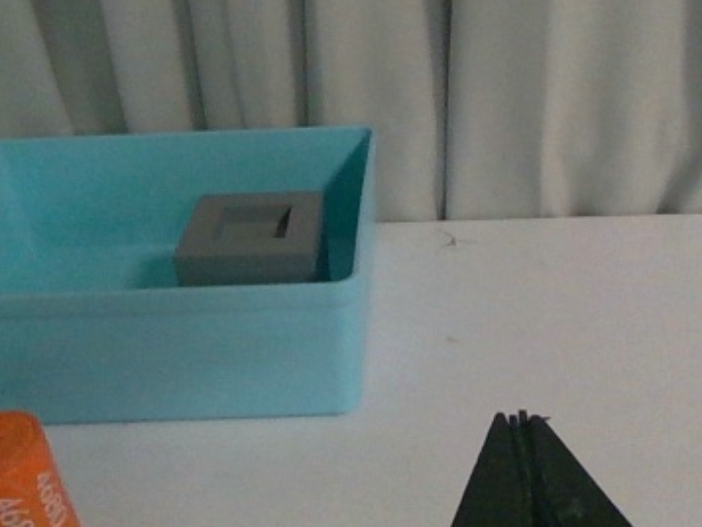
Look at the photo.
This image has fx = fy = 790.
The surface at (x=69, y=6) has a depth from the camera of sixty-three centimetres.
The real-world distance between the surface at (x=69, y=6) and the surface at (x=467, y=315) is approximately thirty-nine centimetres.
From where the picture was taken, the surface at (x=626, y=67) is about sixty-one centimetres away.
